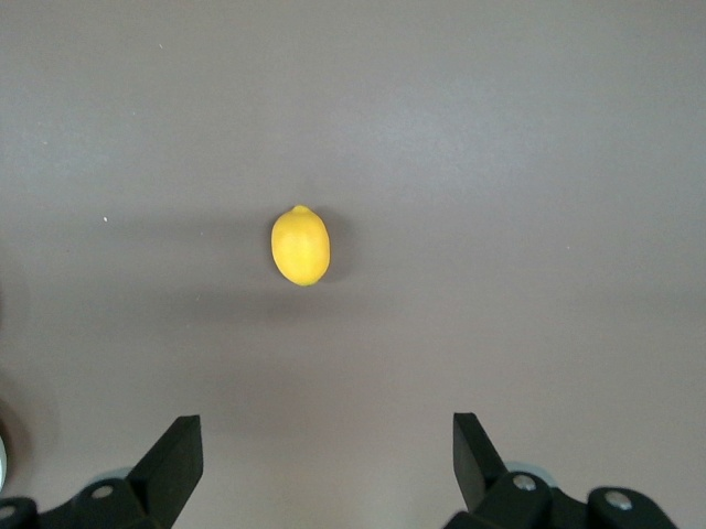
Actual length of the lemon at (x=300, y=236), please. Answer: approx. 89 millimetres
